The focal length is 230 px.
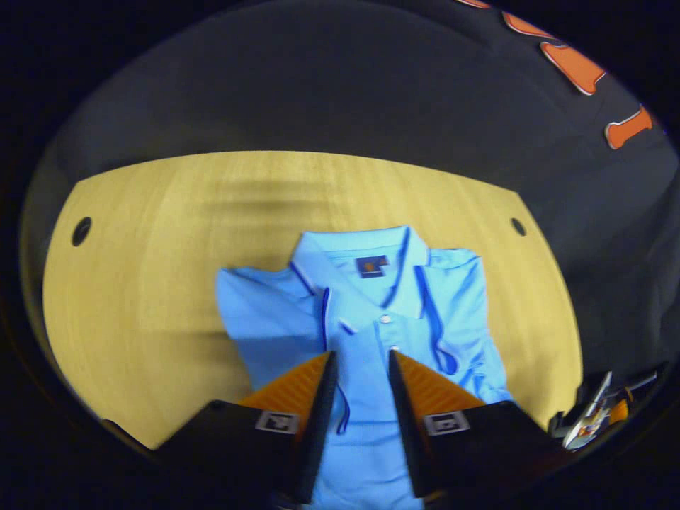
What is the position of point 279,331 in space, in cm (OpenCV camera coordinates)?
(-5.6, 7.8, 19.0)

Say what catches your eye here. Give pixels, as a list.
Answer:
- wooden table (143, 283)

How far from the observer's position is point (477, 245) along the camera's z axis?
324mm

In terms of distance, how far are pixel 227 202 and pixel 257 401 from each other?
0.261 meters

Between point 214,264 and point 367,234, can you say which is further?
point 367,234

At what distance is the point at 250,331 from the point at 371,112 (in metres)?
0.326

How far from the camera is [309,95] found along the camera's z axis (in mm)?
211

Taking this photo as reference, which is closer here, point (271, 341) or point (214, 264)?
point (271, 341)

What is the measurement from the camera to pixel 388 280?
0.252 meters

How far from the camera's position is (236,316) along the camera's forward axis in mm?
184

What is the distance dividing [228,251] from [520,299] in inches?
17.58

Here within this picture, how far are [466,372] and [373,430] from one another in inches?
5.40

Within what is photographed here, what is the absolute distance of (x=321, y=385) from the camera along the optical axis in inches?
4.03

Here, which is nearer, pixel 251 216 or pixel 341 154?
pixel 251 216

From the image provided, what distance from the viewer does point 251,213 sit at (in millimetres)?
262

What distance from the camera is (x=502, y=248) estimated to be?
33.9 cm

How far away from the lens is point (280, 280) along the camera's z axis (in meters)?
0.220

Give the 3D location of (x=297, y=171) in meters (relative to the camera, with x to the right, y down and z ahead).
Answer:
(-0.065, -0.141, 0.313)
